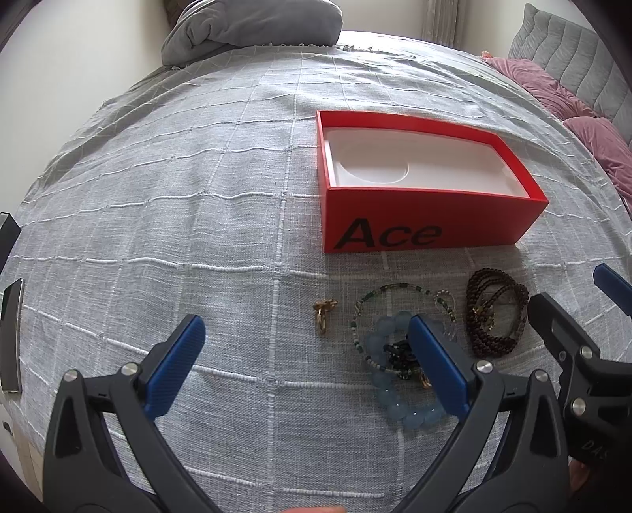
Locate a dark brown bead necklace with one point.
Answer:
[496, 316]

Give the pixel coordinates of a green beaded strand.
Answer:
[369,296]

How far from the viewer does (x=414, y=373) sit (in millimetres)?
114

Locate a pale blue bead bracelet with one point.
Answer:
[389,389]

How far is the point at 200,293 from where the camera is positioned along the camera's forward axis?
5.97 inches

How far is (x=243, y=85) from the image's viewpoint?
359 mm

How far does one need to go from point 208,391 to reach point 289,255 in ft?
0.336

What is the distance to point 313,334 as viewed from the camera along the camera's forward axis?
135 mm

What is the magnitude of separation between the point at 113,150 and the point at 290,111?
303mm

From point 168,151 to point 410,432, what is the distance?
0.356m

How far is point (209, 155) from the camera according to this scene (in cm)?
23.6

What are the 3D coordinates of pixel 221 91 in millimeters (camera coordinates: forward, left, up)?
(348, 149, 278)

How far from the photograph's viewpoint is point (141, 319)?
14.1cm

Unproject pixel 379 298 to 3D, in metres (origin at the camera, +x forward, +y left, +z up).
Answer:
(0.144, -0.046, -0.032)

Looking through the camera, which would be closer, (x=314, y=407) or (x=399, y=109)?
(x=314, y=407)

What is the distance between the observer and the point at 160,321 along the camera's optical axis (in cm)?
14.1

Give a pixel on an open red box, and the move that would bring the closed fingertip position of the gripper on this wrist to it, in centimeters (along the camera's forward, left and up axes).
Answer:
(427, 221), offset (0.3, -7.4, 5.1)

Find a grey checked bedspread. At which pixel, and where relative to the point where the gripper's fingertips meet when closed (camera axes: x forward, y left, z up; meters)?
[198,221], offset (0.054, 0.088, 0.057)

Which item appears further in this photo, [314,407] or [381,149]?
[381,149]

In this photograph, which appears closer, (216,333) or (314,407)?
(314,407)

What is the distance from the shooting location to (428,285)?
0.146 meters

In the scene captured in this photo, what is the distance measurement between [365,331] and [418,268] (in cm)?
5.7
